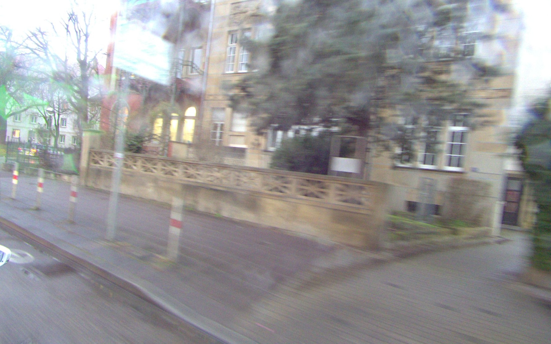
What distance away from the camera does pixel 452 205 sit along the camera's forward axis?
8.83 meters

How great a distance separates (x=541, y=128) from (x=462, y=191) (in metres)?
5.48

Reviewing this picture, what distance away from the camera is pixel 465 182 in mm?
8969

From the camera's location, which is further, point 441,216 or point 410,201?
point 410,201

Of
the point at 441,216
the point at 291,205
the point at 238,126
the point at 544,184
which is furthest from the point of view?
the point at 238,126

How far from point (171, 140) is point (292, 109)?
34.3ft

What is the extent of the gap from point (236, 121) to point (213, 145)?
17.6ft

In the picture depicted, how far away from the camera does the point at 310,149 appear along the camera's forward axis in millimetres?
9763

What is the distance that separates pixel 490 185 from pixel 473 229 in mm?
1965

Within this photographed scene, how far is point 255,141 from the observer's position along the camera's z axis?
11899mm

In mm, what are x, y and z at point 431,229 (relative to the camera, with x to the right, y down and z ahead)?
(4063, 1264, 7443)

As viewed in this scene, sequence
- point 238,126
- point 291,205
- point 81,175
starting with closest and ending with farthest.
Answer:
1. point 291,205
2. point 81,175
3. point 238,126

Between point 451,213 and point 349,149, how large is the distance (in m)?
3.73

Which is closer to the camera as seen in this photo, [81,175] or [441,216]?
[441,216]

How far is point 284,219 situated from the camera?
6.82 metres

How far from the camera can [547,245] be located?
446 cm

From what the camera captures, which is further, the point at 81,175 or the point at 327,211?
the point at 81,175

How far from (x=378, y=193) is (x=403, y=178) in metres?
6.09

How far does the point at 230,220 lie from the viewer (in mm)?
7396

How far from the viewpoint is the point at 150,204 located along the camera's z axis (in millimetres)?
8422

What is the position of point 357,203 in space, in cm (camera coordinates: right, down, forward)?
(199, 57, 698)

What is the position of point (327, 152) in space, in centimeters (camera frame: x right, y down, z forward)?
(170, -90, 950)

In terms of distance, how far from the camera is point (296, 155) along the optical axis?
9.57 metres
